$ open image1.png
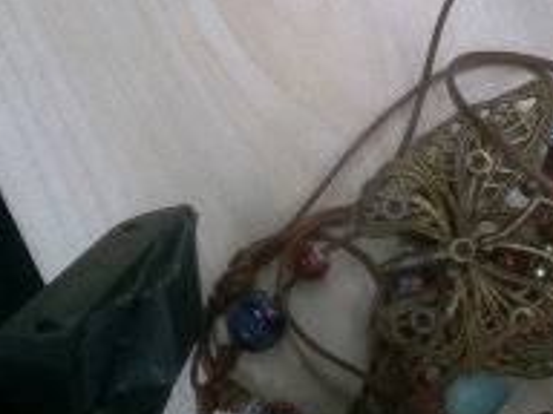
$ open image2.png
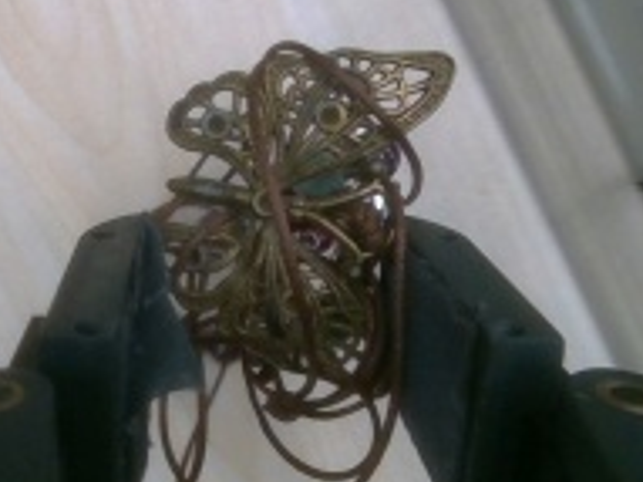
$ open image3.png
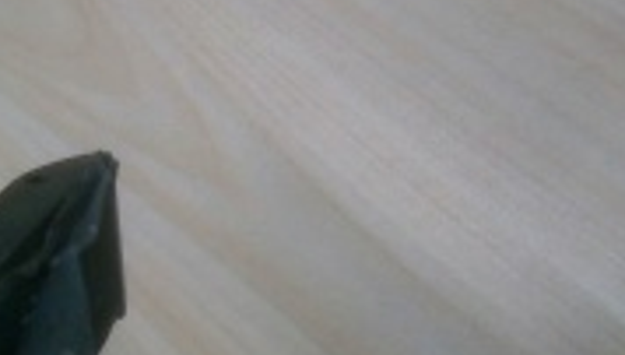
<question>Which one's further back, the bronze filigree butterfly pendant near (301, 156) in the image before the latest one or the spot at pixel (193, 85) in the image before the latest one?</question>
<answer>the spot at pixel (193, 85) in the image before the latest one</answer>
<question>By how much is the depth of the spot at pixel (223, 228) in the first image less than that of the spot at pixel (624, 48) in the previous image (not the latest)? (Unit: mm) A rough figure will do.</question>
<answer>62 millimeters</answer>
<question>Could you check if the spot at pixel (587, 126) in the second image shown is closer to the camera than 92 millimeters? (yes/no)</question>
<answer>no</answer>
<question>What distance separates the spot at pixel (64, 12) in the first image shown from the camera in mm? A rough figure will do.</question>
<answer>about 119 millimeters</answer>
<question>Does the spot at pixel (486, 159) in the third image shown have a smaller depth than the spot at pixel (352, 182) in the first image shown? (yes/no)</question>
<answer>no</answer>
